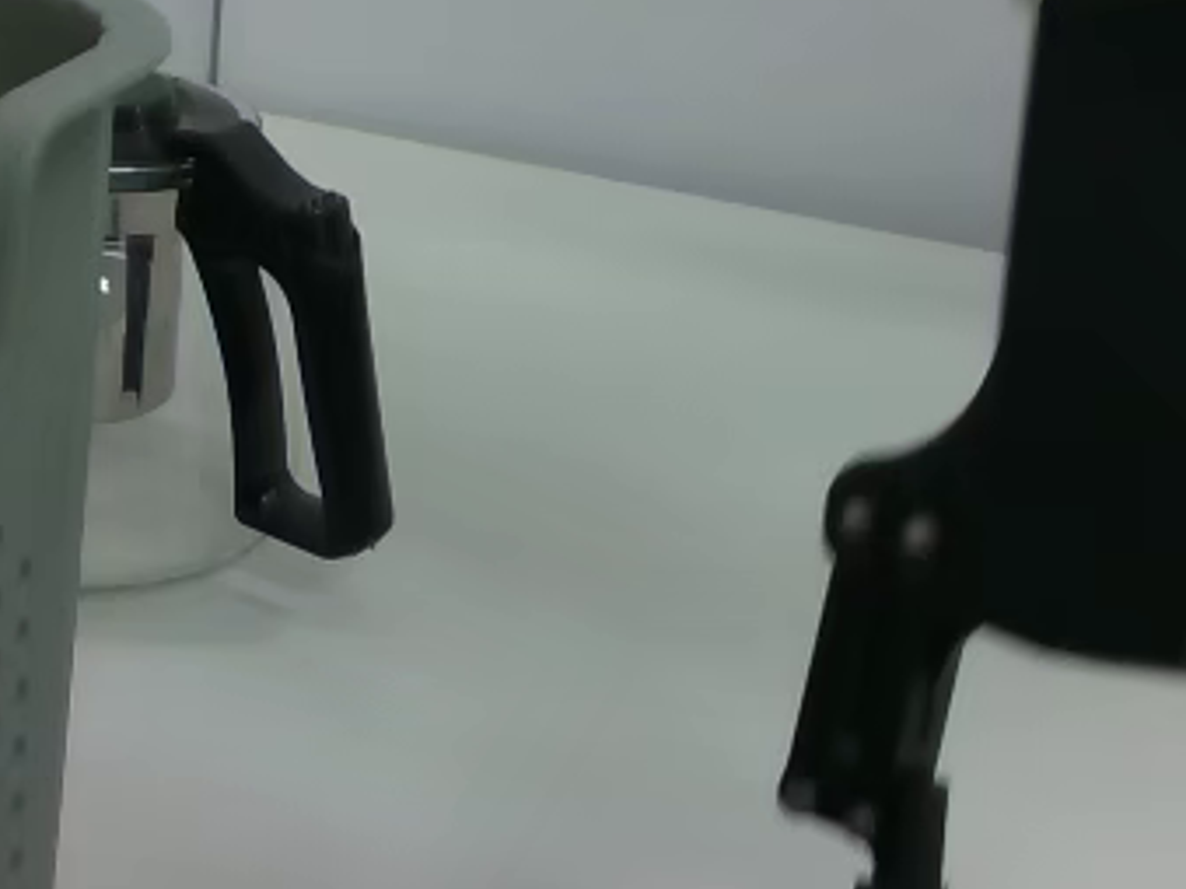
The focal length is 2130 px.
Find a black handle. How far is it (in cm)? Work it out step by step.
Location: (257, 218)
Endpoints: (248, 122), (333, 559)
Span in the image = √((333 − 248)² + (559 − 122)²) = 445 px
Actual span ≈ 11.0 cm
Distance = focal length × actual span / span in the image = 2130 × 11.0 / 445 = 52.7 cm
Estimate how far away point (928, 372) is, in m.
0.739
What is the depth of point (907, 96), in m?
0.867
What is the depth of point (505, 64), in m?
0.908
